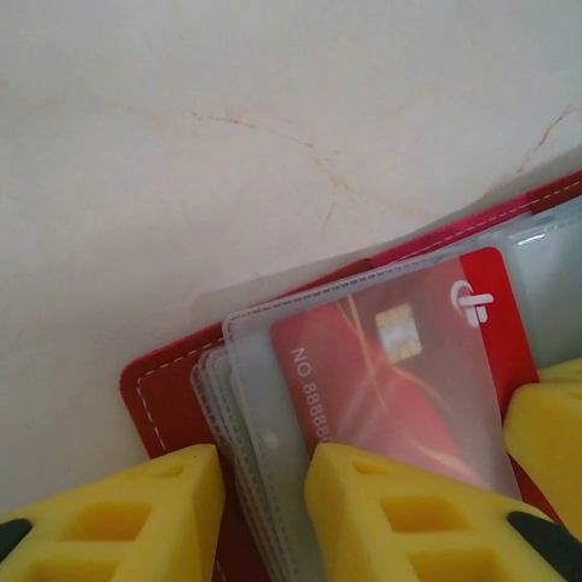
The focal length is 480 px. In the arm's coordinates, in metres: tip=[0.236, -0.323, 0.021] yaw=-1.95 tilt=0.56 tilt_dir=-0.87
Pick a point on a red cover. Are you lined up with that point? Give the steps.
Red cover: pixel (155, 388)
Spot straight below the gripper: (268, 467)
Error right in the image ≈ -0.022 m
Error up in the image ≈ 0.016 m
Image right, in the arm's axes = (cos(yaw), sin(yaw)) = (cos(-1.95), sin(-1.95)) = (-0.370, -0.929)
Image up, in the arm's axes = (-sin(yaw), cos(yaw)) = (0.929, -0.370)
Move = error right × image right + error up × image up = -0.022 × (-0.370, -0.929) + 0.016 × (0.929, -0.370) = (0.023, 0.015) m
New position = tip + move = (0.236, -0.323) + (0.023, 0.015) = (0.259, -0.308) m
Distance to move = √(0.023² + 0.015²) = 0.027 m
Lined up (within 0.02 m)? 0.027 ≥ 0.02, so no
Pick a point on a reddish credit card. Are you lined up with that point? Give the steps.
Reddish credit card: pixel (395, 369)
Spot straight below the gripper: (268, 467)
Error right in the image ≈ 0.026 m
Error up in the image ≈ 0.019 m
Image right, in the arm's axes = (cos(yaw), sin(yaw)) = (cos(-1.95), sin(-1.95)) = (-0.370, -0.929)
Image up, in the arm's axes = (-sin(yaw), cos(yaw)) = (0.929, -0.370)
Move = error right × image right + error up × image up = 0.026 × (-0.370, -0.929) + 0.019 × (0.929, -0.370) = (0.008, -0.031) m
New position = tip + move = (0.236, -0.323) + (0.008, -0.031) = (0.244, -0.354) m
Distance to move = √(0.008² + (-0.031)²) = 0.032 m
Lined up (within 0.02 m)? 0.032 ≥ 0.02, so no
